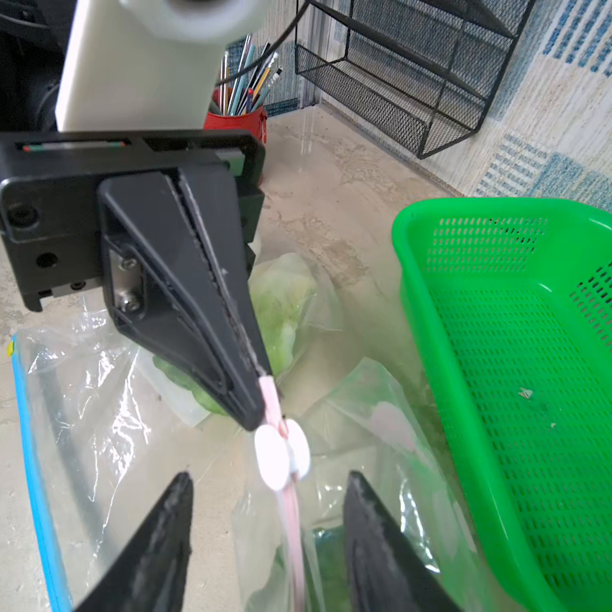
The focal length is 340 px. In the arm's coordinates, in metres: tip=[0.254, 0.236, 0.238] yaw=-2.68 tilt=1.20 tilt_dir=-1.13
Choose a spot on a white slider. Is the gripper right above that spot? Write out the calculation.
White slider: at (274, 461)
Spot straight below the gripper: (271, 499)
Error right in the picture ≈ 0.000 m
Error up in the picture ≈ 0.008 m
Picture right, in the arm's axes = (cos(yaw), sin(yaw)) = (cos(-2.68), sin(-2.68)) = (-0.895, -0.445)
Picture up, in the arm's axes = (-sin(yaw), cos(yaw)) = (0.445, -0.895)
Move = error right × picture right + error up × picture up = 0.000 × (-0.895, -0.445) + 0.008 × (0.445, -0.895) = (0.004, -0.007) m
Target = tip + move = (0.254, 0.236) + (0.004, -0.007) = (0.258, 0.229) m
Distance to move = √(0.004² + (-0.007)²) = 0.008 m
Lined up (within 0.02 m)? 0.008 < 0.02, so yes
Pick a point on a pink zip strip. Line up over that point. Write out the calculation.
Pink zip strip: at (270, 397)
Spot straight below the gripper: (271, 499)
Error right in the picture ≈ 0.000 m
Error up in the picture ≈ 0.024 m
Picture right, in the arm's axes = (cos(yaw), sin(yaw)) = (cos(-2.68), sin(-2.68)) = (-0.895, -0.445)
Picture up, in the arm's axes = (-sin(yaw), cos(yaw)) = (0.445, -0.895)
Move = error right × picture right + error up × picture up = 0.000 × (-0.895, -0.445) + 0.024 × (0.445, -0.895) = (0.011, -0.021) m
Target = tip + move = (0.254, 0.236) + (0.011, -0.021) = (0.265, 0.215) m
Distance to move = √(0.011² + (-0.021)²) = 0.024 m
Lined up already (within 0.02 m)? 0.024 ≥ 0.02, so no
